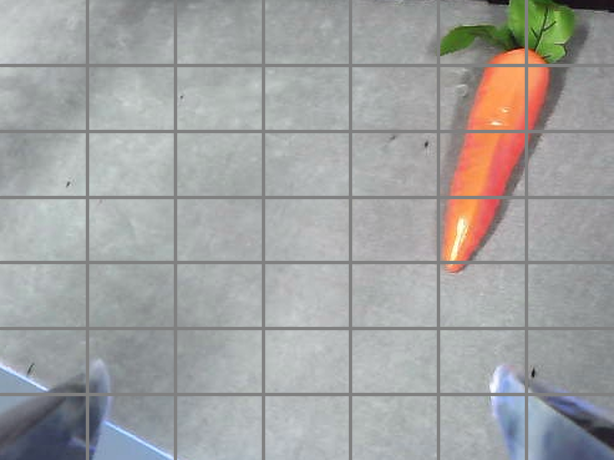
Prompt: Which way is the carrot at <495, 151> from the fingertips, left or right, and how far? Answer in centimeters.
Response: right by 11.2cm

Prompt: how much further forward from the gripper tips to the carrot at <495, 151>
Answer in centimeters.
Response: 21.9cm

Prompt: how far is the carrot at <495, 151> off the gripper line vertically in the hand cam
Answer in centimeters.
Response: up by 2.0cm

